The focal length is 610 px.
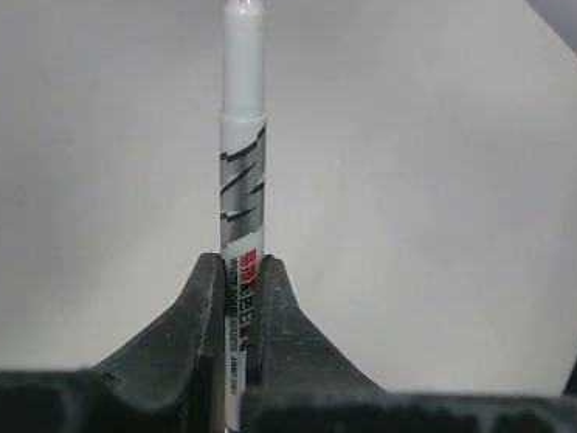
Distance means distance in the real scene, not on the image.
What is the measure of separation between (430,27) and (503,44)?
79mm

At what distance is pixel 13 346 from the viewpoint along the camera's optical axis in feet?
0.90

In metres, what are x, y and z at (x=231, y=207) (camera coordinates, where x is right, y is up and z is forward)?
(-0.013, 0.002, 0.139)

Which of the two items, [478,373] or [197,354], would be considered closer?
[197,354]

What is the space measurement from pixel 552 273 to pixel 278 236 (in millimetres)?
223

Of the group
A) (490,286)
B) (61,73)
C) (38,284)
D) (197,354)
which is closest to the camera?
(197,354)

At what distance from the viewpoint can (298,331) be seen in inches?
4.04

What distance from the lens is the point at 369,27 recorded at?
453 mm

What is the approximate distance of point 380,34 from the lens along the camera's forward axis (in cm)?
45.5

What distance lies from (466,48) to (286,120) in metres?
0.20

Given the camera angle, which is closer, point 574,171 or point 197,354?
point 197,354

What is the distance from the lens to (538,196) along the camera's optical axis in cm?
47.2

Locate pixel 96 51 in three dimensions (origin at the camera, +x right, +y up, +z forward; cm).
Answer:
(-11.1, 9.5, 34.4)

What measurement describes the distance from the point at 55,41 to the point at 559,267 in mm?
379

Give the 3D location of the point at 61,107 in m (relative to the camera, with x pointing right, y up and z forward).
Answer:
(-0.123, 0.059, 0.323)

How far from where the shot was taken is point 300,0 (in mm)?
430

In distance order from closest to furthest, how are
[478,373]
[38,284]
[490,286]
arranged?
[38,284] → [478,373] → [490,286]

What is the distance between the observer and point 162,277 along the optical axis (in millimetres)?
316

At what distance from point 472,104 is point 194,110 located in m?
0.23

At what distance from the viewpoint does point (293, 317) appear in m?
0.11

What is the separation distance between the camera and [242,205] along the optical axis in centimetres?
13.8

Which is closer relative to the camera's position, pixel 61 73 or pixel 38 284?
pixel 38 284

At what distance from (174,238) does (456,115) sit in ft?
0.81
